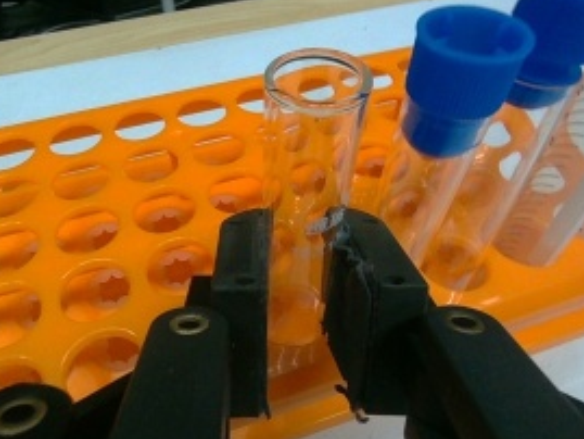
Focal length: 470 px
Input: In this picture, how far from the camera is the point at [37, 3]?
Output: 61.9 inches
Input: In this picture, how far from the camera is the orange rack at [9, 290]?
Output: 4.6 inches
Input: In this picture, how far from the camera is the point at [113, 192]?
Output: 5.6 inches
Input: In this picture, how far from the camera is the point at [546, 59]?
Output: 3.1 inches
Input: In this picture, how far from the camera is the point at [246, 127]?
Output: 6.5 inches
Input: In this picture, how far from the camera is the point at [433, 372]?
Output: 2.7 inches
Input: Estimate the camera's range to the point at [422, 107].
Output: 2.5 inches
